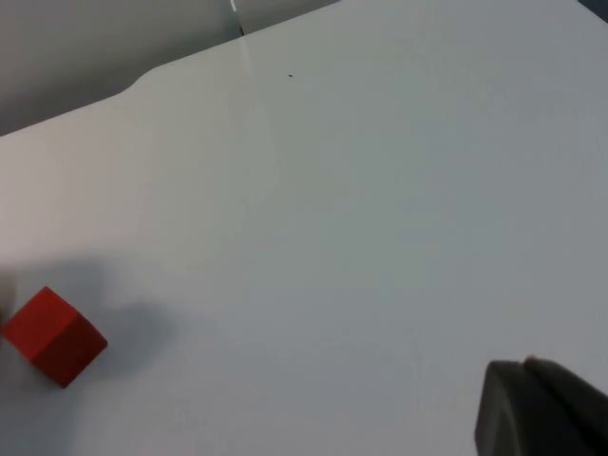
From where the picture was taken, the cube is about 0.439 m away.
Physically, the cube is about 0.069 m in length.
